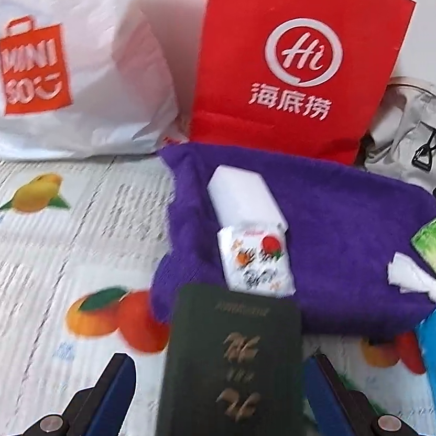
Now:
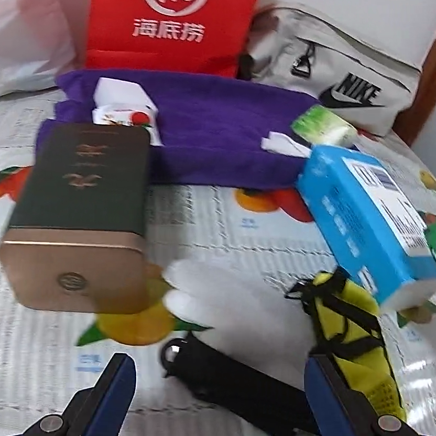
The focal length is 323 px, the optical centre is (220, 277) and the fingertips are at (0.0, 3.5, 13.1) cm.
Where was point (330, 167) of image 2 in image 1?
out of view
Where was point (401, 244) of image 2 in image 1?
out of view
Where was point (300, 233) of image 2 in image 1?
[412, 390]
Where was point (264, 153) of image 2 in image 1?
[393, 292]
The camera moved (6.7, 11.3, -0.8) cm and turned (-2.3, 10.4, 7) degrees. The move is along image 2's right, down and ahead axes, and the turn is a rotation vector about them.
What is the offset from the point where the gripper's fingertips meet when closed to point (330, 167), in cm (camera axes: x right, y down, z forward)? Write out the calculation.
Match in image 1: out of view, so can't triangulate
Depth ≈ 25.8 cm
Right of the camera ≈ 9.7 cm
Down from the camera ≈ -9.5 cm
From the fingertips = (right, down, depth) - fingertips = (9.7, -9.5, 25.8) - (0.0, 3.5, 13.1) = (9.7, -13.0, 12.7) cm
Between the fingers? no
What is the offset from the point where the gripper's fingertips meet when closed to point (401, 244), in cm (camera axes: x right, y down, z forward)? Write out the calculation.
Match in image 1: out of view, so can't triangulate
Depth ≈ 21.6 cm
Right of the camera ≈ 13.8 cm
Down from the camera ≈ -2.4 cm
From the fingertips = (right, down, depth) - fingertips = (13.8, -2.4, 21.6) - (0.0, 3.5, 13.1) = (13.8, -5.9, 8.5) cm
Between the fingers? no
